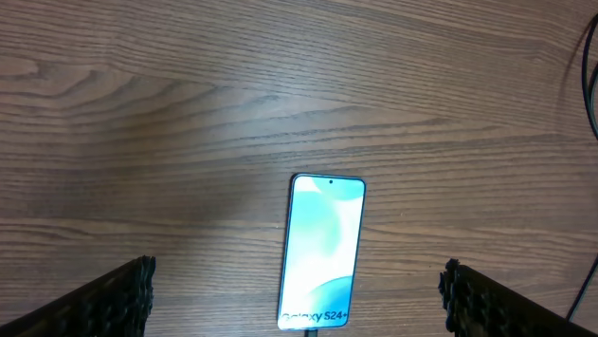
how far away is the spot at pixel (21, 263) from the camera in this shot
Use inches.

9.8

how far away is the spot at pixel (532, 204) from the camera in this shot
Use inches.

14.8

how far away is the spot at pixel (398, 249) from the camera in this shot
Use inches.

13.2

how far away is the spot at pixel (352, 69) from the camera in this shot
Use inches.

11.6

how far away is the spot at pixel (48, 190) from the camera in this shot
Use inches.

9.7

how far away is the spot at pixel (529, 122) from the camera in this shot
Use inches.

14.1

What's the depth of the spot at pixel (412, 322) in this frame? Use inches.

13.9

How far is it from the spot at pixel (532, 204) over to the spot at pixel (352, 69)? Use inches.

11.3

